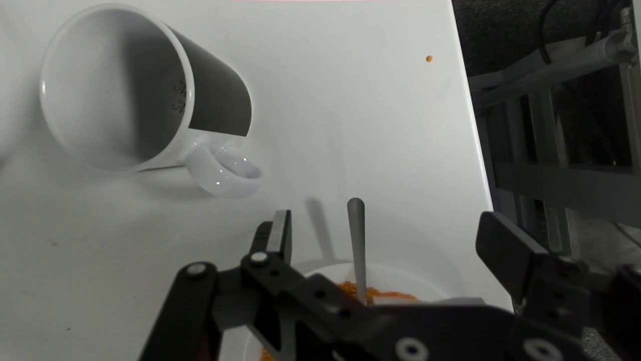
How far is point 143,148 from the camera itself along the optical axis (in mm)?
251

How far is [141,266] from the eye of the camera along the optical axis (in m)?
0.308

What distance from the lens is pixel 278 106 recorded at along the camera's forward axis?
282 millimetres

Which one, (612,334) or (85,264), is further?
(85,264)

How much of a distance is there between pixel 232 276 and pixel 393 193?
18.4 centimetres

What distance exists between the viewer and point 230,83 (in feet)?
0.803

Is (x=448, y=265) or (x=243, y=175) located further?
(x=448, y=265)

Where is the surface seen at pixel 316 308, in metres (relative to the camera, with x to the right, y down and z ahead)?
(-0.001, 0.030, 0.086)

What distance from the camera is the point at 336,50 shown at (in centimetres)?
27.3

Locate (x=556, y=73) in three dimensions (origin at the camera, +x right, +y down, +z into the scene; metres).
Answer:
(0.372, -0.171, 0.572)

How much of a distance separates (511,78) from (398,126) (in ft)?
2.699

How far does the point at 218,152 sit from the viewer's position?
0.711ft

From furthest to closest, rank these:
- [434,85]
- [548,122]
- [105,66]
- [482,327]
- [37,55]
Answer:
[548,122] > [37,55] > [434,85] > [105,66] > [482,327]

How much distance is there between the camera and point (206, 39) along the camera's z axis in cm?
28.7

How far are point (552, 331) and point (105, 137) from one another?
24.1 centimetres

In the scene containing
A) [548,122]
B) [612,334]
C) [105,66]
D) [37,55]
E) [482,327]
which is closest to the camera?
[482,327]

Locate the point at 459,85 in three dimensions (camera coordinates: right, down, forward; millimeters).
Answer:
(101, -69, 263)

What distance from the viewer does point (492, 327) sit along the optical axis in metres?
0.091

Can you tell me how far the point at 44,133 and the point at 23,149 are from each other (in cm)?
2.7

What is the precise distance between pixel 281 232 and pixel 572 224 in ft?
3.065

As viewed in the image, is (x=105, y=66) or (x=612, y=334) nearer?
(x=612, y=334)

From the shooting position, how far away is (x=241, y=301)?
0.110 meters

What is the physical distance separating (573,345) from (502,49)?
46.25 inches
